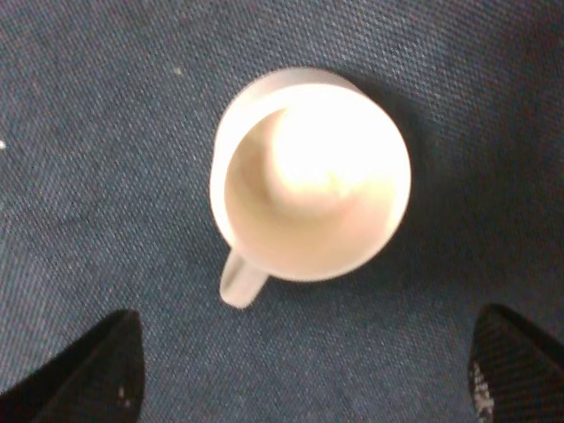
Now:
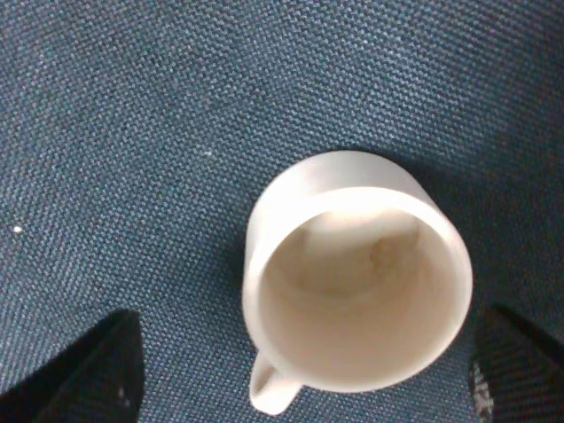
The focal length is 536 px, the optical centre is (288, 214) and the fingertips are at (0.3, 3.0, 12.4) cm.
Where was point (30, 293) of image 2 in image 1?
[14, 209]
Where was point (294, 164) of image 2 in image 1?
[256, 81]
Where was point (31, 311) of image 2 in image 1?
[15, 226]
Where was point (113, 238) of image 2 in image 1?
[90, 155]
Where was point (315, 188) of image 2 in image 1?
[271, 89]
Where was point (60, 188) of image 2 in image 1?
[41, 105]
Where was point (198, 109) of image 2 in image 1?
[166, 27]
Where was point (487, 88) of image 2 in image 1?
[426, 11]
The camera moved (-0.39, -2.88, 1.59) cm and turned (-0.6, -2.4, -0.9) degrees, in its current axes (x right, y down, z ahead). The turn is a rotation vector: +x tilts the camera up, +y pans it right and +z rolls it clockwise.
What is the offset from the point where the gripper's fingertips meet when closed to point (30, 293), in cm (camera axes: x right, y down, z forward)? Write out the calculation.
Same point in image 1: (14, 209)
Lens distortion: small
With the camera's turn undone = (14, 209) rotated by (0.6, 2.4, 0.9) degrees = (42, 199)
Parallax in y = 199 - 293 = -94 px
Pixels from centre = 199 - 214 = -15 px
Depth = (focal length * move down - pixels from centre * move ahead) / parallax = (536 * (-2.88) - (-15) * 1.59) / (-94) = (-1543.68 - (-23.85)) / (-94) = -1519.83 / (-94) = 16.2 cm
Right of the camera = (x - centre x) * depth / focal length = (30 - 288) * 16.2 / 536 = -7.8 cm
Down from the camera = (y - centre y) * depth / focal length = (293 - 214) * 16.2 / 536 = 2.4 cm
Offset = (right, down, depth) - fingertips = (-7.8, 2.4, 16.2) - (0.3, 3.0, 12.4) = (-8.1, -0.6, 3.8) cm
If I closed now, would that point be between the fingertips? no
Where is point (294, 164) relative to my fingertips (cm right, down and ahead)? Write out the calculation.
Same point in image 1: (256, 81)
Lens distortion: small
With the camera's turn undone = (256, 81) rotated by (0.6, 2.4, 0.9) degrees = (281, 75)
Parallax in y = 75 - 164 = -89 px
Pixels from centre = 75 - 214 = -139 px
Depth = (focal length * move down - pixels from centre * move ahead) / parallax = (536 * (-2.88) - (-139) * 1.59) / (-89) = (-1543.68 - (-221.01)) / (-89) = -1322.67 / (-89) = 14.9 cm
Right of the camera = (x - centre x) * depth / focal length = (294 - 288) * 14.9 / 536 = 0.2 cm
Down from the camera = (y - centre y) * depth / focal length = (164 - 214) * 14.9 / 536 = -1.4 cm
Offset = (right, down, depth) - fingertips = (0.2, -1.4, 14.9) - (0.3, 3.0, 12.4) = (-0.1, -4.4, 2.5) cm
If I closed now, would that point be between the fingertips? no
